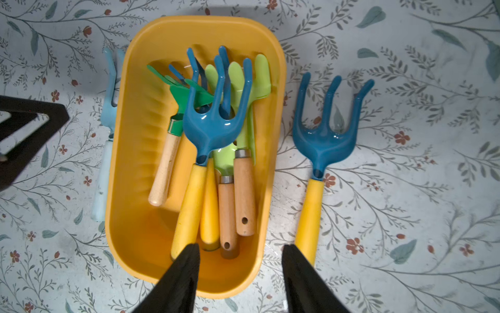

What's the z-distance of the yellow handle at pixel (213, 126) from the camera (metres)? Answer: 0.202 m.
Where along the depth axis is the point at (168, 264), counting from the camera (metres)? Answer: 0.192 m.
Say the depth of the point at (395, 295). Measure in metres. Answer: 0.201 m.
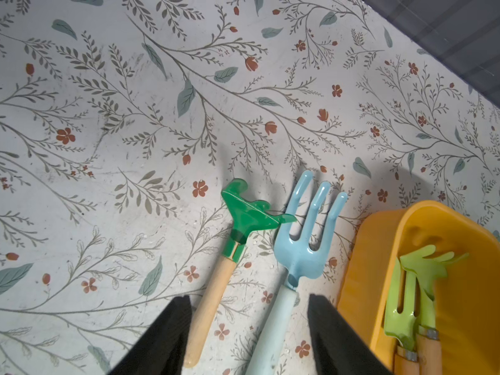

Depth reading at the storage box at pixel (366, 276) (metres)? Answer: 0.218 m.
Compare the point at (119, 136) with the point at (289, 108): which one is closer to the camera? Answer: The point at (119, 136).
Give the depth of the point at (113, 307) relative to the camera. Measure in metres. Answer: 0.186 m.
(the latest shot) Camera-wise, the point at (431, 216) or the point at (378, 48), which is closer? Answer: The point at (431, 216).
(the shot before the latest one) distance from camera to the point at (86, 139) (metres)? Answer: 0.269 m.
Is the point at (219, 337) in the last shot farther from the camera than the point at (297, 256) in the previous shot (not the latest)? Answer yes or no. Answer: Yes.
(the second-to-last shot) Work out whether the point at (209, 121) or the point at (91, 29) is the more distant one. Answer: The point at (91, 29).
